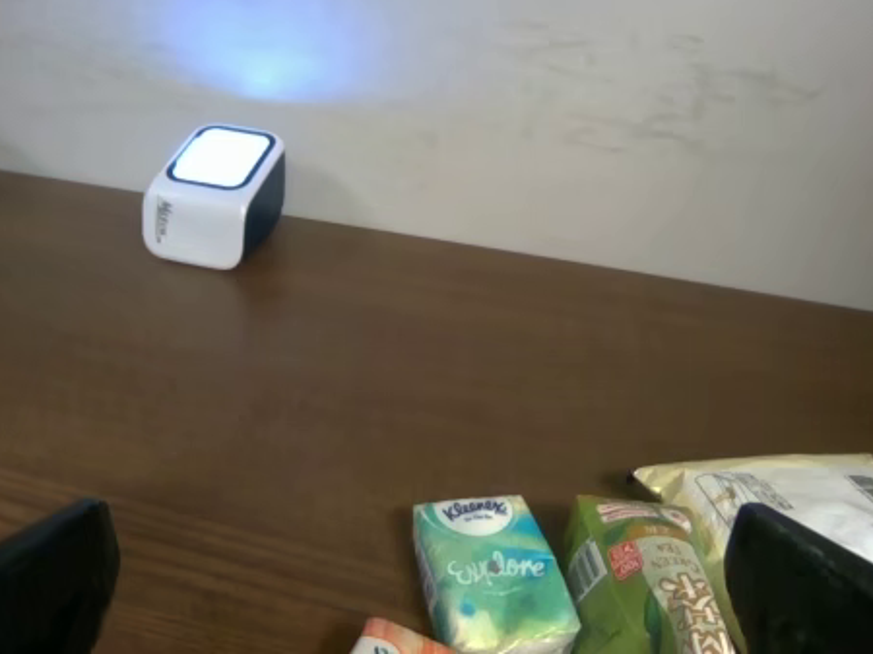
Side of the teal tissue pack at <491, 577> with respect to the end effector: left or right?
Right, as far as I can tell.
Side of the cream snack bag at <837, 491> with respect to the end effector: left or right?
Right, as far as I can tell.
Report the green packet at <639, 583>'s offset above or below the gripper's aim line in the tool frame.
Go 12.7 cm down.
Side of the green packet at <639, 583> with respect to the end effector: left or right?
Right, as far as I can tell.
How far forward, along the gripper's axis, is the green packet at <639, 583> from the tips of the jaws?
Around 10.3 cm forward.
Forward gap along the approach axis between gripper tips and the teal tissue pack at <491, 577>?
Something like 11.8 cm.
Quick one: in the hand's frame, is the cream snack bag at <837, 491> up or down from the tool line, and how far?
It's 13.4 cm down in the gripper's frame.
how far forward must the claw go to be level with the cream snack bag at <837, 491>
Estimated 16.2 cm.
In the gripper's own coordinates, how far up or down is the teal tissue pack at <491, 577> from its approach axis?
Move 14.1 cm down.
